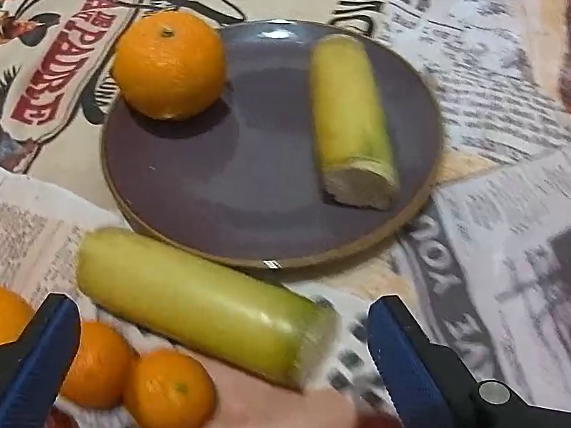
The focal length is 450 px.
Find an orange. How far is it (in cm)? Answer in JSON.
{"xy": [171, 65], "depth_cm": 22.9}
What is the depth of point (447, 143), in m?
0.24
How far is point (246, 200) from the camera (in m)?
0.23
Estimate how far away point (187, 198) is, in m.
0.23
